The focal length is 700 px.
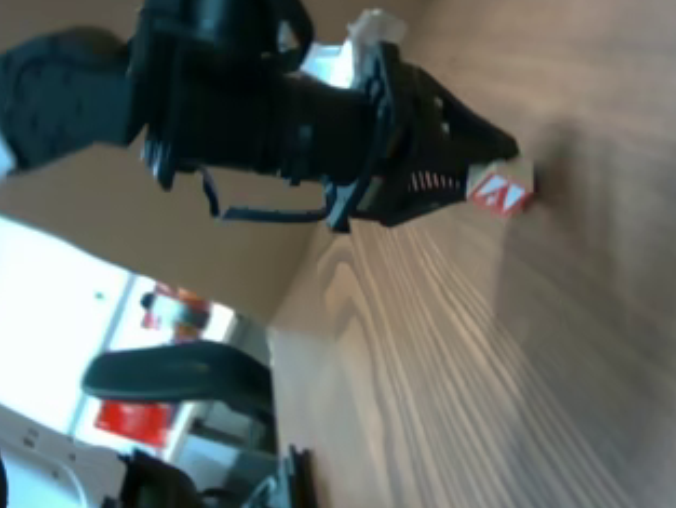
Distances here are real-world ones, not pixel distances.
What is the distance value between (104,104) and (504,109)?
306mm

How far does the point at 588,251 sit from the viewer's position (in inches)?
14.03

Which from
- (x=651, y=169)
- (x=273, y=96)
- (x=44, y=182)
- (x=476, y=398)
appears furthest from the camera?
(x=44, y=182)

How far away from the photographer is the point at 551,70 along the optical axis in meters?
0.469

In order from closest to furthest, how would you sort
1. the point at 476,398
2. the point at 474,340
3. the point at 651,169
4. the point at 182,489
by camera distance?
the point at 651,169
the point at 476,398
the point at 474,340
the point at 182,489

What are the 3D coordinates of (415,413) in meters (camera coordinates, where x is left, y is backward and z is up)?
(-0.054, -0.485, -0.109)

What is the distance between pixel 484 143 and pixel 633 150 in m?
0.093

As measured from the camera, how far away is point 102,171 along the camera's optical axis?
0.973 metres

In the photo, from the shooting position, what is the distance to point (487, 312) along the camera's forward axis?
0.437 meters

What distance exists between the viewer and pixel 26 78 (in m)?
0.329

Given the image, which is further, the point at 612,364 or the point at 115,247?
the point at 115,247

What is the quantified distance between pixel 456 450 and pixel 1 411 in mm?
284

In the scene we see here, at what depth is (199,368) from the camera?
150.1 cm

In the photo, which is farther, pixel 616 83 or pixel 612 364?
pixel 616 83

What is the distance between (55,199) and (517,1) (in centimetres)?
69.1

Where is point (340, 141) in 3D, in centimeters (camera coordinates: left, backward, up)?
(-0.1, -37.2, 6.0)

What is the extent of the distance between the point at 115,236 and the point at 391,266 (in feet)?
1.717

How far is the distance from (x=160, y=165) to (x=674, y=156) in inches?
9.68

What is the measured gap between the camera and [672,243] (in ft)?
0.981

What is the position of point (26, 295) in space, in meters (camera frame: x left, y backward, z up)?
(1.035, -2.348, -0.135)

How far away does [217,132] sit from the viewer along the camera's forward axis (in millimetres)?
350

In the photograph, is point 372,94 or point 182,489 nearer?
point 372,94

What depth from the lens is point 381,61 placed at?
372mm
